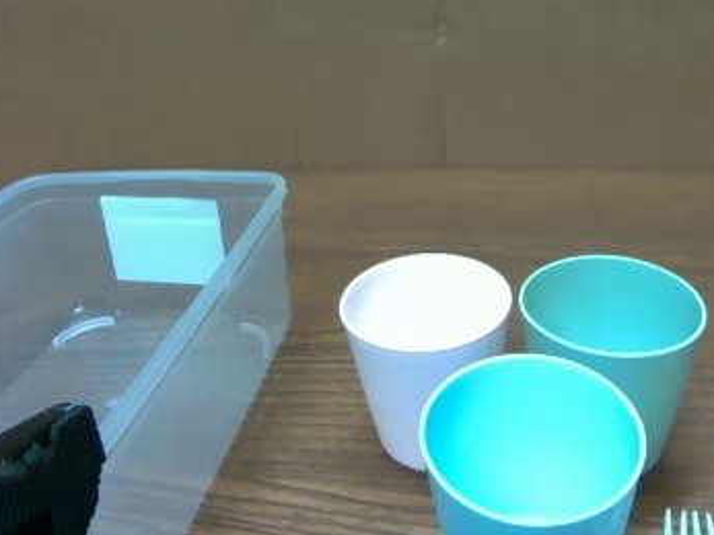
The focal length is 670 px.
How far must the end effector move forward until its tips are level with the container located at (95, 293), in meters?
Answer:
About 0.313 m, forward only.
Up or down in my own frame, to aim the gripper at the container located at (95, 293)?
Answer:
Move the gripper down.
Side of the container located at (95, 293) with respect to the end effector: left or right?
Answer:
Left, judging by the image.
